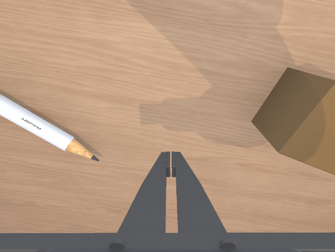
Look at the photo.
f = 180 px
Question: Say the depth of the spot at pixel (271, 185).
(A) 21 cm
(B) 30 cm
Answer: A

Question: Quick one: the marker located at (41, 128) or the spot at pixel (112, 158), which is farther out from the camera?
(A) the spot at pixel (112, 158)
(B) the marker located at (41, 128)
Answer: A

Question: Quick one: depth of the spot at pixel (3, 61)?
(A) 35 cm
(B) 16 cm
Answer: B

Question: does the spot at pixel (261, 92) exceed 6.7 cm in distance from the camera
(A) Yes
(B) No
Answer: A

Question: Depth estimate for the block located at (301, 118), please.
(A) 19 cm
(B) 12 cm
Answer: B

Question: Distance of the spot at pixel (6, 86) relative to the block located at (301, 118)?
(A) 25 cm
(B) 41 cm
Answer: A

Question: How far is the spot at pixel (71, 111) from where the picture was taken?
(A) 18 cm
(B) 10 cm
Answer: A

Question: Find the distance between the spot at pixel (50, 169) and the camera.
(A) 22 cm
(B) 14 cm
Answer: A

